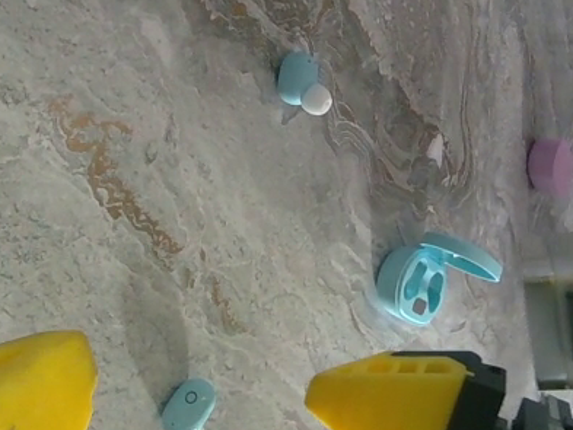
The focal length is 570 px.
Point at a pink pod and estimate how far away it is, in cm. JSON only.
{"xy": [550, 162], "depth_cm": 46.4}
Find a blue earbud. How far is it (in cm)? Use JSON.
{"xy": [302, 80], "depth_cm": 22.9}
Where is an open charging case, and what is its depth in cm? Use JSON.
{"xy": [426, 279], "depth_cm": 32.9}
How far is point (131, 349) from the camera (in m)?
0.197
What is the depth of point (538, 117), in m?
0.489
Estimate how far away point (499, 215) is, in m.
0.450
